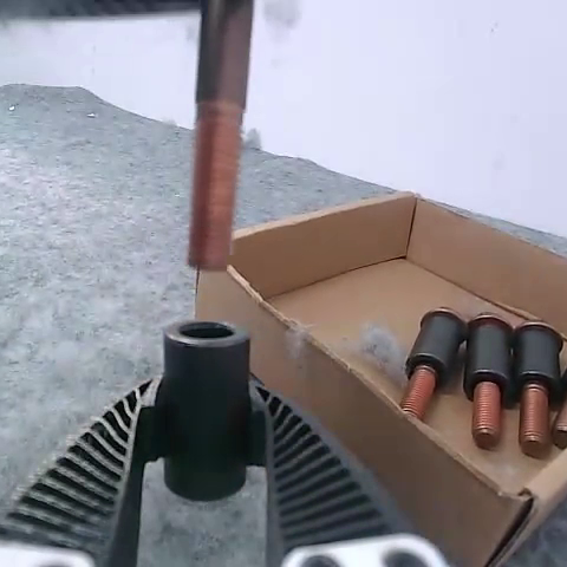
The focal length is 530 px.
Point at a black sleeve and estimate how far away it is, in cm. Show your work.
Pixel: (206, 403)
Endpoints: (206, 321), (206, 500)
Size in the image = 500 - 321 = 179 px
True size ≈ 3.8 cm
Depth = focal length · true size / size in the image = 530 · 3.8 / 179 = 11.3 cm
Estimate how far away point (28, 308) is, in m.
0.249
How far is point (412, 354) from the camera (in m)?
0.217
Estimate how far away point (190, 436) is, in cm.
11.1
